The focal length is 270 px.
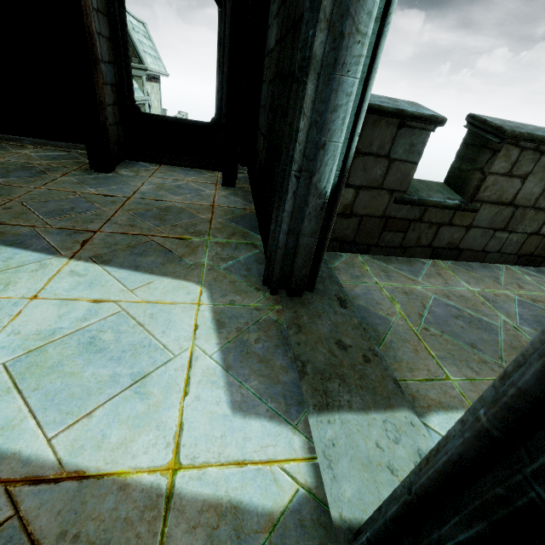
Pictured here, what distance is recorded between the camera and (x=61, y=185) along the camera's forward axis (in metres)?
4.04

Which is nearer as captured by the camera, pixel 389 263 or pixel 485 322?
pixel 485 322

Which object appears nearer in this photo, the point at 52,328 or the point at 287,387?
the point at 287,387

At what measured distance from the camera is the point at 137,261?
266cm

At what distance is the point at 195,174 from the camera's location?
18.3ft

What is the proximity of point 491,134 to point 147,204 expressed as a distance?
4.40 metres

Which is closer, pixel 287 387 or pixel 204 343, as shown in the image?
pixel 287 387

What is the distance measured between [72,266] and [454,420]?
3.18m

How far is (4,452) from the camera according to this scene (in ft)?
4.04

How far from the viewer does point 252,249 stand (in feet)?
10.6

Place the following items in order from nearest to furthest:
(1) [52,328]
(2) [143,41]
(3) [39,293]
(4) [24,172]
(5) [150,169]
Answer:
(1) [52,328] → (3) [39,293] → (4) [24,172] → (5) [150,169] → (2) [143,41]

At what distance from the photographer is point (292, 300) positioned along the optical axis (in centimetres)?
242

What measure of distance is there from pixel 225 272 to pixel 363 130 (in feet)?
6.53

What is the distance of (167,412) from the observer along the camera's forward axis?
149cm

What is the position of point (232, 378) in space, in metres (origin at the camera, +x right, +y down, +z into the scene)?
(-0.26, 0.67, 1.72)

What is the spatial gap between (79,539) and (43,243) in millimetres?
2582

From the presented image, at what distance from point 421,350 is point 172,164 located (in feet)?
19.2

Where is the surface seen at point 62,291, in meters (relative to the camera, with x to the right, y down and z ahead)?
(-1.66, 0.15, 2.16)

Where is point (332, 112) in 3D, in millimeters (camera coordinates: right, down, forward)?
(372, -989, 1688)

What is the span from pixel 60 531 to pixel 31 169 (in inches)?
207

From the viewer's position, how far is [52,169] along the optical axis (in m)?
4.59

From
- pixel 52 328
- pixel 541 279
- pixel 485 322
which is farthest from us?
pixel 541 279

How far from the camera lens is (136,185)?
4531mm
